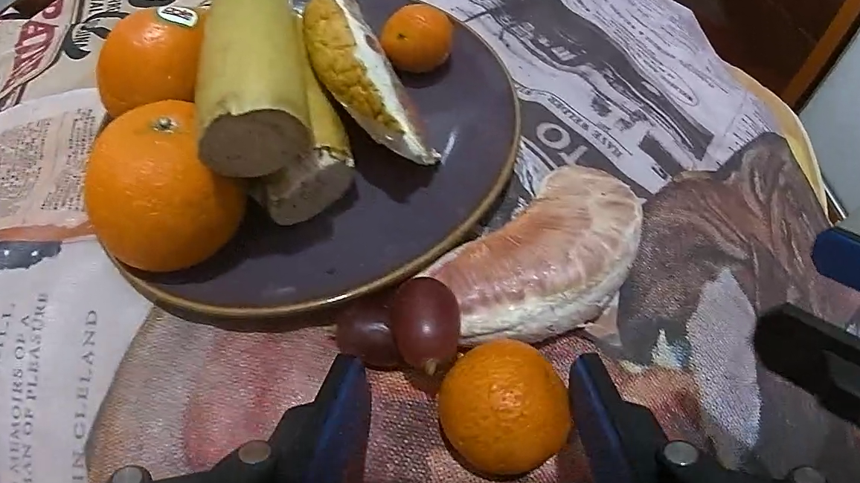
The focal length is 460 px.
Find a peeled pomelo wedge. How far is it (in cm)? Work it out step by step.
Location: (361, 75)
Edge pixels: (335, 100), (393, 69)
Span in the image = sqrt((393 - 335)^2 + (100 - 69)^2) = 66 px
Actual span: about 2.2 cm
Depth = focal length * actual span / span in the image = 460 * 2.2 / 66 = 15.3 cm
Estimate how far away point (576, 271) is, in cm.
14.2
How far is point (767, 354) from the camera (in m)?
0.096
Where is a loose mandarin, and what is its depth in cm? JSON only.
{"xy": [503, 409], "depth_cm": 10.7}
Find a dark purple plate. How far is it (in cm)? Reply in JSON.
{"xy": [395, 216], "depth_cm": 16.7}
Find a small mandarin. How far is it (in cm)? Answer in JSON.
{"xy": [417, 38], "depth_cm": 19.0}
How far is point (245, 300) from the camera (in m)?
0.132
